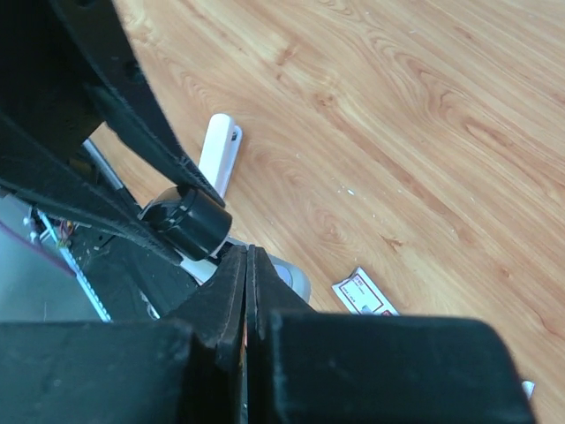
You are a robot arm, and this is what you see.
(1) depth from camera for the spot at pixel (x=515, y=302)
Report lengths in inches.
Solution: Depth: 15.8 inches.
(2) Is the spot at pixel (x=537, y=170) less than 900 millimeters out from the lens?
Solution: Yep.
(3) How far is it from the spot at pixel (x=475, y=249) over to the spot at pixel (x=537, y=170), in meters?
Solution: Somewhere around 0.107 meters.
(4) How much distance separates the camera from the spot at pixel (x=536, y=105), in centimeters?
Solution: Around 43.9 centimeters.
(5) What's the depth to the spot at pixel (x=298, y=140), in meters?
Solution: Around 0.484 meters.
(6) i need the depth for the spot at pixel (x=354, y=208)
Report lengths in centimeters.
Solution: About 45.1 centimeters from the camera.
